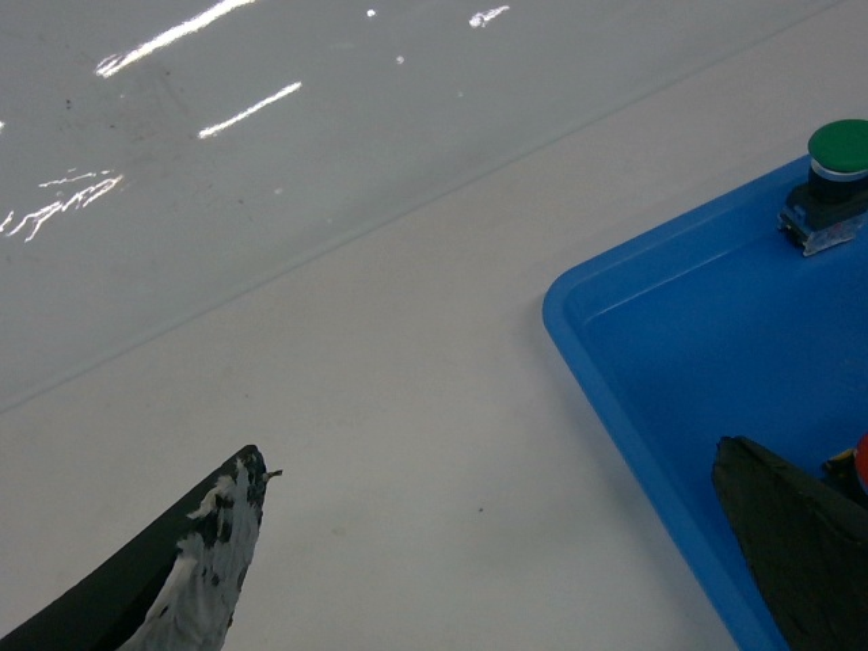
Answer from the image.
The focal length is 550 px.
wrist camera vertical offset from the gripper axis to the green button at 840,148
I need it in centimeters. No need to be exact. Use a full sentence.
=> In the tool frame, the up-or-down offset from the tool line to the green button at 840,148 is 1 cm up.
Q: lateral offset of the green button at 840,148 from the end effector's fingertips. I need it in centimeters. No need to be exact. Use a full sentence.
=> The left-right offset of the green button at 840,148 with respect to the end effector is 20 cm right.
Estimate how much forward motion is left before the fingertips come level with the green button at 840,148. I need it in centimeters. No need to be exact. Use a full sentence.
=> Ignoring sideways offset, the green button at 840,148 is ahead of the fingertips along the tool axis by 22 cm.
